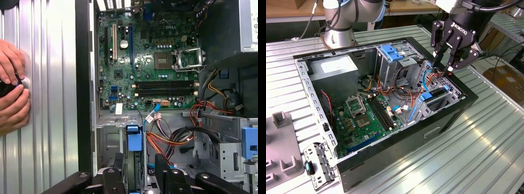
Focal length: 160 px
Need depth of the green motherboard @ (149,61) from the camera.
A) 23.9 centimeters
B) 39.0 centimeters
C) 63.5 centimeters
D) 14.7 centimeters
B

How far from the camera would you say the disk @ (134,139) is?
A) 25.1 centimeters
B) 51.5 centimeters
A

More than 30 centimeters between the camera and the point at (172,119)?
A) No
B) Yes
B

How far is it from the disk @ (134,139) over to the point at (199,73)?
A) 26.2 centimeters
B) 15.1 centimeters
A

